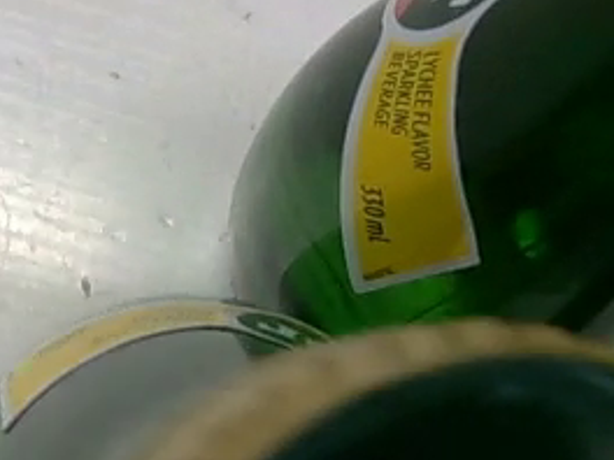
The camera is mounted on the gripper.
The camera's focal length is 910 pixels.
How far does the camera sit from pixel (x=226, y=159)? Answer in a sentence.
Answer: It's roughly 22cm from the lens.
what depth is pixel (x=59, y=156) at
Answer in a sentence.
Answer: It's 21cm away.
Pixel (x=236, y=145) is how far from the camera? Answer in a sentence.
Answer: It's about 22cm away.
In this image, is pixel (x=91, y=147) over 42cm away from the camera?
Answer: no
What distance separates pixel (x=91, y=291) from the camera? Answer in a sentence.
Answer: That's 20cm.
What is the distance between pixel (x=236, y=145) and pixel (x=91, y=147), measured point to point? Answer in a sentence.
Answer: It comes to 3cm.
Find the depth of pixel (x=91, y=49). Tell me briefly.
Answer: Somewhere near 22cm.
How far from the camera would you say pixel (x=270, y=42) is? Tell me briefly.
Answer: Looks like 23cm.
